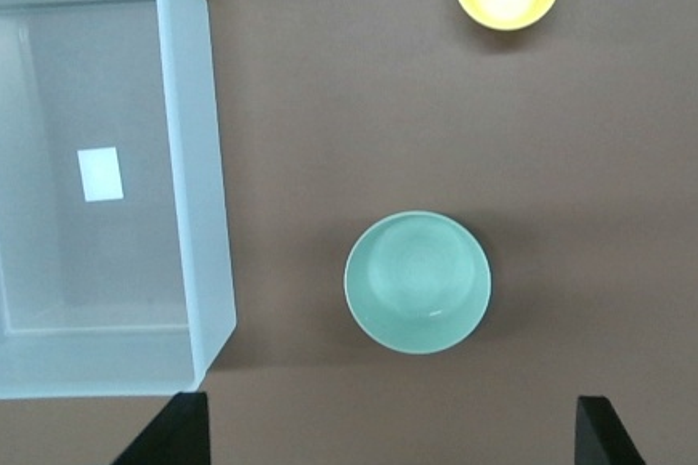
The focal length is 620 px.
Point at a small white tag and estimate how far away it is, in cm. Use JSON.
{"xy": [100, 164], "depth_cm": 55.0}
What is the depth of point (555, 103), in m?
0.526
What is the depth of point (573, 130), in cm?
52.9
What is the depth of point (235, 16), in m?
0.528
